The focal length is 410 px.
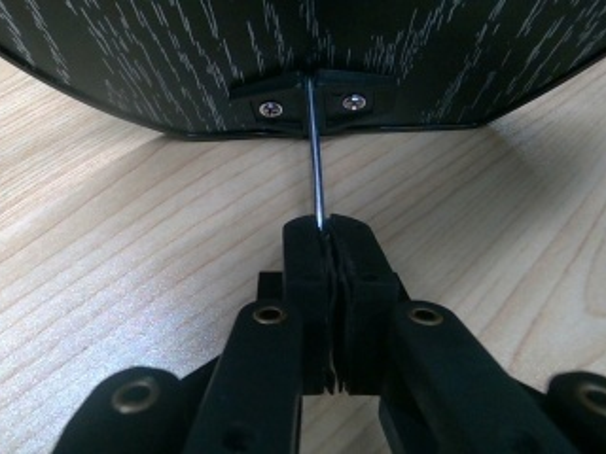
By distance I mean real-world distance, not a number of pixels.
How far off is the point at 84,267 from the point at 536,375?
123 mm

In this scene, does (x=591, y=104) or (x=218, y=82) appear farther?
(x=591, y=104)

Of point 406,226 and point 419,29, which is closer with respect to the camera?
point 419,29

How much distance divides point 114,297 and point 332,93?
0.263 feet

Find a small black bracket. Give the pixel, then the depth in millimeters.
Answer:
(332, 104), 99 millimeters

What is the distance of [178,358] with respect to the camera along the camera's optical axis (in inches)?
4.06

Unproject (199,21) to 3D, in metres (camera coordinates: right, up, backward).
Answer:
(-0.023, 0.045, -0.089)

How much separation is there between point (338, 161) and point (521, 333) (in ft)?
0.231

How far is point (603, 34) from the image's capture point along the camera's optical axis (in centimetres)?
9.6

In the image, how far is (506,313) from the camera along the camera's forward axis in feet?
0.344

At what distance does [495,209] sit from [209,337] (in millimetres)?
88

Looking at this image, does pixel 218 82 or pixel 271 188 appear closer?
pixel 218 82

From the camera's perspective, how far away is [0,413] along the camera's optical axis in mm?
98

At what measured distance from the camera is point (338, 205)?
12.5cm

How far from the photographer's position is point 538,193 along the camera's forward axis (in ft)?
0.404

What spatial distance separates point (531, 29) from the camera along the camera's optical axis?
93 mm

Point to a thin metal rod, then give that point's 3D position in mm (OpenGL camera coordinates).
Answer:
(315, 161), at (3, 16, -102)

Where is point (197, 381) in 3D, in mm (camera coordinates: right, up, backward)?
(-17, -25, -65)

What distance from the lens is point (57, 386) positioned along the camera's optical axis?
100mm
